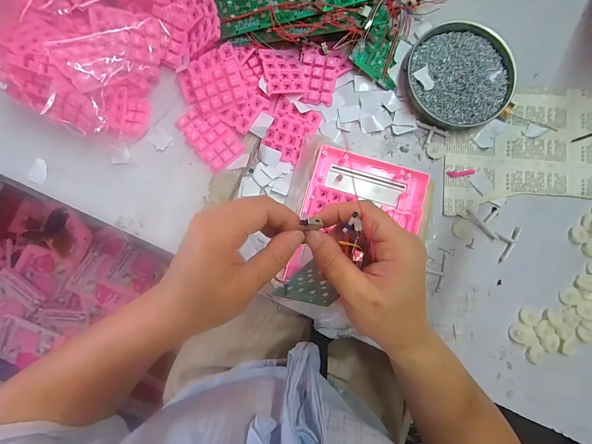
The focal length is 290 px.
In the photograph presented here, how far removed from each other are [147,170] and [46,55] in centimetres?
14.1

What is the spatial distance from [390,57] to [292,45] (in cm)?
12.9

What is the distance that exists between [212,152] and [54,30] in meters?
0.210

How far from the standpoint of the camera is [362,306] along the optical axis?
0.657 feet

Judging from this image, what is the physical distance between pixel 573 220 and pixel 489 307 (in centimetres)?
16.0

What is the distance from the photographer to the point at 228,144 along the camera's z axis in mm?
351

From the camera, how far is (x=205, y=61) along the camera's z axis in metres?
0.344

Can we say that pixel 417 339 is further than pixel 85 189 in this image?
No

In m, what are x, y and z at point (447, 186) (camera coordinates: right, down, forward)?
(0.197, -0.046, 0.374)

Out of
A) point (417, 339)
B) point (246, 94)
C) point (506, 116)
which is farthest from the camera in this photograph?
point (506, 116)

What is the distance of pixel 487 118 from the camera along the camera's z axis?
1.184 ft

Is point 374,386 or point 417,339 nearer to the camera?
point 417,339

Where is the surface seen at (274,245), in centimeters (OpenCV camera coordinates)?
(-1.5, 1.7, 20.6)

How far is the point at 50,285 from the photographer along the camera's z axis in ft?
2.671

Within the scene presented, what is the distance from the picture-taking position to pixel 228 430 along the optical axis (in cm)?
21.5

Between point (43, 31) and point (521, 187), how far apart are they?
1.952 feet

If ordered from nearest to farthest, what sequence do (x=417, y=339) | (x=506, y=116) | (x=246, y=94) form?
(x=417, y=339), (x=246, y=94), (x=506, y=116)

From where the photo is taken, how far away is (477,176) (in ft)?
1.229

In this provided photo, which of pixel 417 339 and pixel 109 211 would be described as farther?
pixel 109 211

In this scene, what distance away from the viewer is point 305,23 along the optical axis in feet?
1.130

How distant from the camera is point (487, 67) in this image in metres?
0.372

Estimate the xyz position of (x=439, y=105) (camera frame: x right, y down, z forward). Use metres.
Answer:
(0.191, -0.155, 0.380)

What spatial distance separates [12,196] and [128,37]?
927 millimetres
